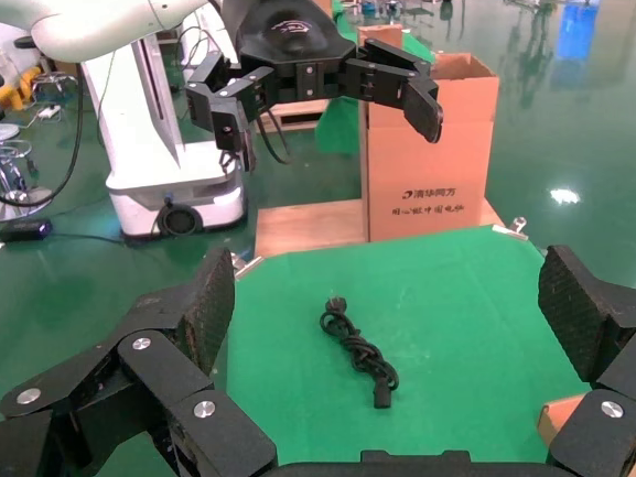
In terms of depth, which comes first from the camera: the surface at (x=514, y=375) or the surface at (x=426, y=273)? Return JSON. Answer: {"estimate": "surface at (x=514, y=375)"}
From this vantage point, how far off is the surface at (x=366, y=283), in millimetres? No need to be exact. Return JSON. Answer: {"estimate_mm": 886}
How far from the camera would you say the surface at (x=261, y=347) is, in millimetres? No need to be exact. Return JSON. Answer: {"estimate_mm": 777}
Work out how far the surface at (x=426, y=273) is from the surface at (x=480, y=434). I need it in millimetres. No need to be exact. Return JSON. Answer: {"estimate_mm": 342}
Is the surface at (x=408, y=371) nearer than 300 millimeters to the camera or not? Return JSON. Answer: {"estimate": false}
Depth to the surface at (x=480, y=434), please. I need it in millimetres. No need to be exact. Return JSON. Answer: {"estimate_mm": 605}
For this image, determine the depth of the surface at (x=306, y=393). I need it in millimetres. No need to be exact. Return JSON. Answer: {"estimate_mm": 688}
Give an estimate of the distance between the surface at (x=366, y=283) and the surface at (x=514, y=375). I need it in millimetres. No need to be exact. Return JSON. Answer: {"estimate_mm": 309}
